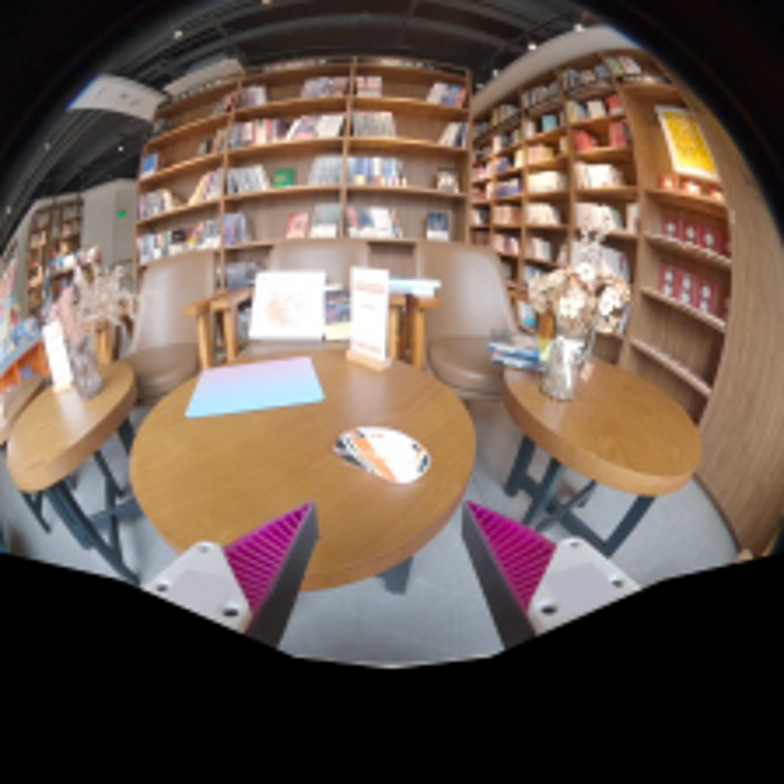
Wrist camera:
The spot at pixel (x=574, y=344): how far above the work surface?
12.2 cm
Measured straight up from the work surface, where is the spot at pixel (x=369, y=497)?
0.0 cm
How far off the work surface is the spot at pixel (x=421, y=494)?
0.0 cm
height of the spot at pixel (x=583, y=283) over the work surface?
24.7 cm
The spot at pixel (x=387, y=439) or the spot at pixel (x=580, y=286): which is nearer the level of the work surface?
the spot at pixel (x=387, y=439)
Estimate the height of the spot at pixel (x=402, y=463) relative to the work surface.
2.0 cm
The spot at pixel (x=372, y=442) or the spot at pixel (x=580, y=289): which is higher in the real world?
the spot at pixel (x=580, y=289)
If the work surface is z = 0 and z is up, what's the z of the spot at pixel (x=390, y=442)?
3.4 cm
